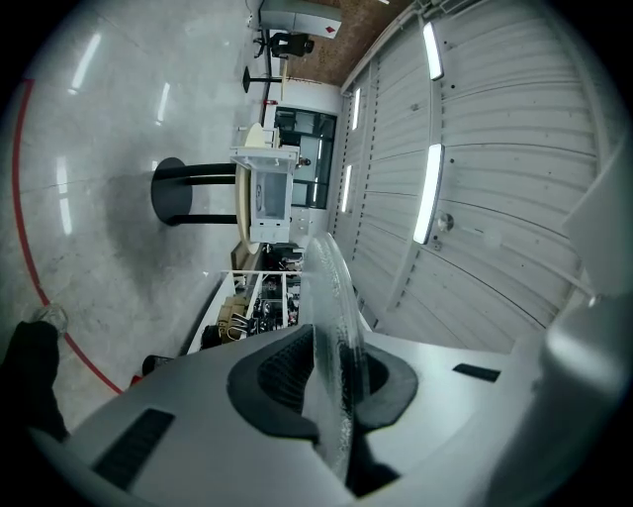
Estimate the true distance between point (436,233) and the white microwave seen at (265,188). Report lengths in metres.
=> Around 2.09 metres, point to point.
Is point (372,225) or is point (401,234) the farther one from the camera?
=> Point (372,225) is more distant.
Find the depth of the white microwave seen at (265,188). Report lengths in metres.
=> I'd say 0.81 metres.
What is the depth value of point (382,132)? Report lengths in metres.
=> About 2.60 metres from the camera.
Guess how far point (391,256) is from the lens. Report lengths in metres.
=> Somewhere near 2.60 metres.
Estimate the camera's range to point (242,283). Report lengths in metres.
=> It's 2.65 metres away.
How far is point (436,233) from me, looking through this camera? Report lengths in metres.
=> It's 1.68 metres away.
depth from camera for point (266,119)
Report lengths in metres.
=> Somewhere near 3.84 metres.
